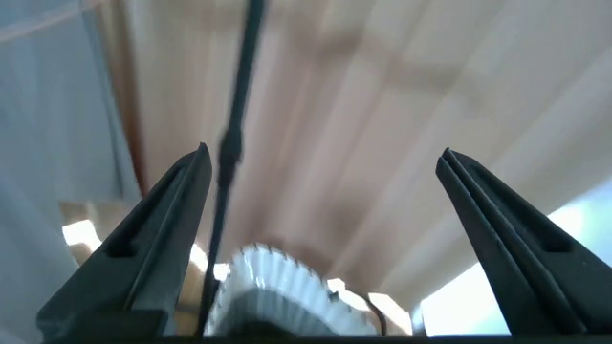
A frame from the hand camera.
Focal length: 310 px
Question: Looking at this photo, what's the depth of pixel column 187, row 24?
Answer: That's 0.559 meters.

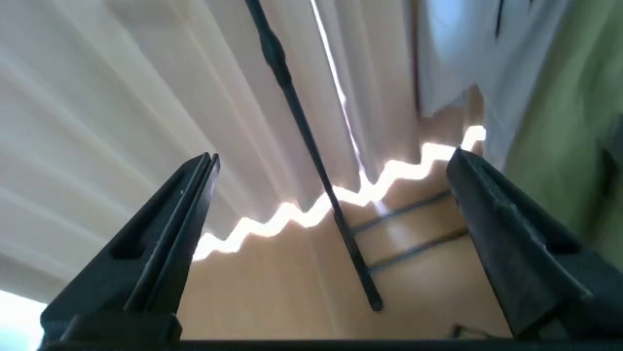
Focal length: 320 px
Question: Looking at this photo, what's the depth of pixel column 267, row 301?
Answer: That's 1.166 meters.

